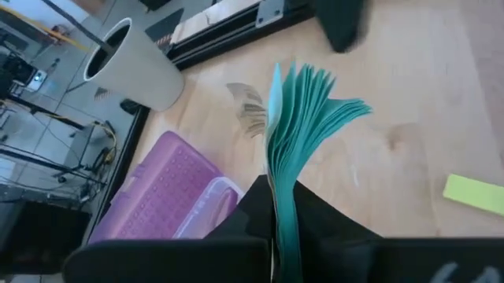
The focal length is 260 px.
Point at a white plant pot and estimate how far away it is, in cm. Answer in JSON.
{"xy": [135, 67], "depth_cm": 42.7}
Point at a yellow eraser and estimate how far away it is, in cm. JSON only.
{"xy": [476, 195], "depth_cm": 19.1}
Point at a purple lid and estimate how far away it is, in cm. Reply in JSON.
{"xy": [161, 196], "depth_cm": 37.5}
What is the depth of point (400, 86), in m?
0.263
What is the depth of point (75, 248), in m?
2.210
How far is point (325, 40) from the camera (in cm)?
35.2
